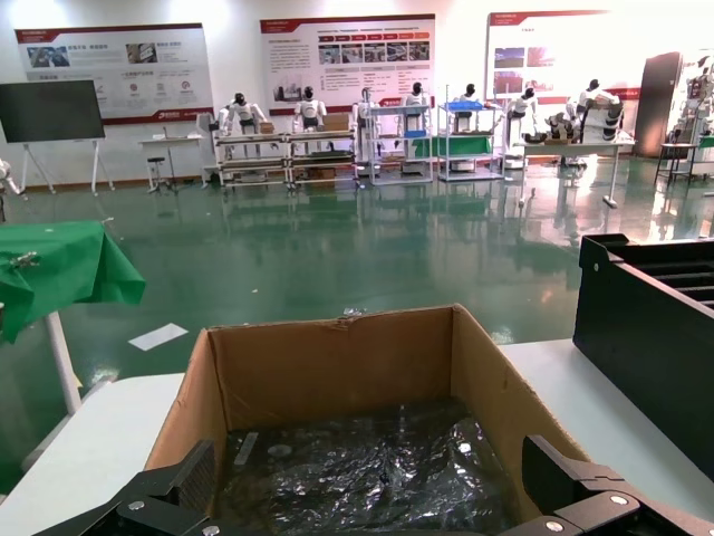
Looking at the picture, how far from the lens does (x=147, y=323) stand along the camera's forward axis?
8.006ft

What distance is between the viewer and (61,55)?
231.60 inches

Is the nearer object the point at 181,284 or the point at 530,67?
the point at 181,284

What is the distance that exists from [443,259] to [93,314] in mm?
2340

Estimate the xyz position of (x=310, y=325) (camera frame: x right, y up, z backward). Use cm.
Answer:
(-4.0, -5.5, -40.3)

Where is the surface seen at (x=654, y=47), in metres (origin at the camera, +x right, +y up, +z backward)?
(4.635, 3.371, -6.683)

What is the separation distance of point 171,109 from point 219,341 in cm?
682.0

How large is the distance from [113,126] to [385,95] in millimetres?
4008

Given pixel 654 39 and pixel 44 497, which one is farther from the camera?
pixel 654 39

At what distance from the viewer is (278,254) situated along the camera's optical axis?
3.538 m

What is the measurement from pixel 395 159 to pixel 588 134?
8.487ft

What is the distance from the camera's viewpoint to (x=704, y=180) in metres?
5.474

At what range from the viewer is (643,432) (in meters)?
0.466

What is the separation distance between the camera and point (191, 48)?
6.089 meters

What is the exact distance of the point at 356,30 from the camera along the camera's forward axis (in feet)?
20.576

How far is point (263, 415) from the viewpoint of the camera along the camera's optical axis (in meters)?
0.431

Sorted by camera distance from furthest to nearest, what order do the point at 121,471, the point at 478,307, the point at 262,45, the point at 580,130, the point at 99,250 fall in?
the point at 262,45 → the point at 580,130 → the point at 478,307 → the point at 99,250 → the point at 121,471
